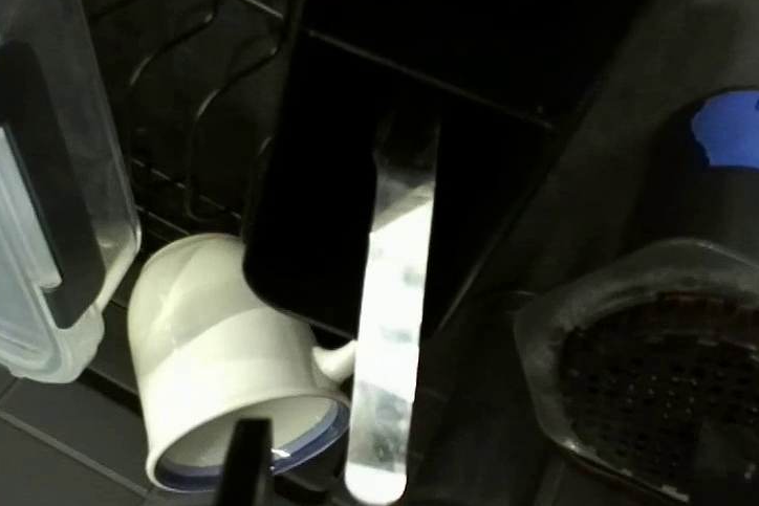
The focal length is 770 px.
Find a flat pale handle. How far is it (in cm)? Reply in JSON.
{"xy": [395, 334], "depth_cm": 20.3}
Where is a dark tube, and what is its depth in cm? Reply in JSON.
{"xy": [478, 451], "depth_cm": 33.6}
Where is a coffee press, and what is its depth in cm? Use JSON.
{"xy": [729, 388], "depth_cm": 19.9}
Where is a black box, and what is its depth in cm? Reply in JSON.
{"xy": [321, 220], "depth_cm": 18.9}
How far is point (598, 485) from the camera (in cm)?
45.2
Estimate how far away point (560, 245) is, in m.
0.35
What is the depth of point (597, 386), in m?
0.22
